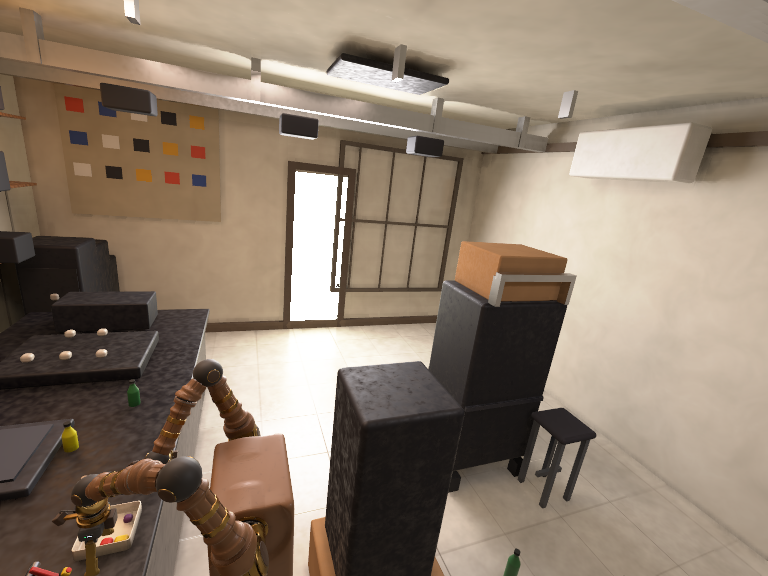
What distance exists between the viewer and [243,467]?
3.753 feet

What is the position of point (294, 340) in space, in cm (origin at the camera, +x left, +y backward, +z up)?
(130.9, -523.7, -76.8)

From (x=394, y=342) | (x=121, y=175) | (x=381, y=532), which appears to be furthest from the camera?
(x=394, y=342)

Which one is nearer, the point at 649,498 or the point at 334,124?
the point at 649,498

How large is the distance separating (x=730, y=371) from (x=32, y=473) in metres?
4.595

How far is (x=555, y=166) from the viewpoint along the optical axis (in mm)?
4508

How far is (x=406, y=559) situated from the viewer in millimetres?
1808

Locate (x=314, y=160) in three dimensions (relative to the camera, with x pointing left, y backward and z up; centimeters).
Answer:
(97.1, -500.4, 178.1)

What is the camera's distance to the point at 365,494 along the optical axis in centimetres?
156.8

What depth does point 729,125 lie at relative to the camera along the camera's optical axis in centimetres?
288.7

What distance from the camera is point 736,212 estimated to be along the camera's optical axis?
112.08 inches

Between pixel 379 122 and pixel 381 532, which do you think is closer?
pixel 381 532

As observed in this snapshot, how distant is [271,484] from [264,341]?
4238 millimetres

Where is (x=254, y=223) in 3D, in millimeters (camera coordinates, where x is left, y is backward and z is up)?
(1806, -4993, 899)

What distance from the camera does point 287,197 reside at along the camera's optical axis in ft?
16.301

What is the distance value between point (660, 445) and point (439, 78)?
3857 millimetres

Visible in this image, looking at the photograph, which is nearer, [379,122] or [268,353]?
[379,122]

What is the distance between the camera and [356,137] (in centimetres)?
509.9

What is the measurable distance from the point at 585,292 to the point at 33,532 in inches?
184.55

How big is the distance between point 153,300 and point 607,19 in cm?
393.7

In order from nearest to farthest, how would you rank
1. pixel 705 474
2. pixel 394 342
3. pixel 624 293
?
1. pixel 705 474
2. pixel 624 293
3. pixel 394 342

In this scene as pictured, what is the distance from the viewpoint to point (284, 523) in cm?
105.6

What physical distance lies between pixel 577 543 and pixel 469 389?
54.12 inches
